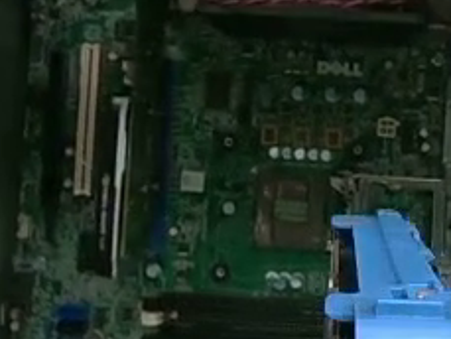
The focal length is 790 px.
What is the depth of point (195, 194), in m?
0.452
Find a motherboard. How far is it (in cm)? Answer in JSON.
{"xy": [195, 142], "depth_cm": 45.2}
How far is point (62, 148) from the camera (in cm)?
44.7
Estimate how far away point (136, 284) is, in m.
0.450
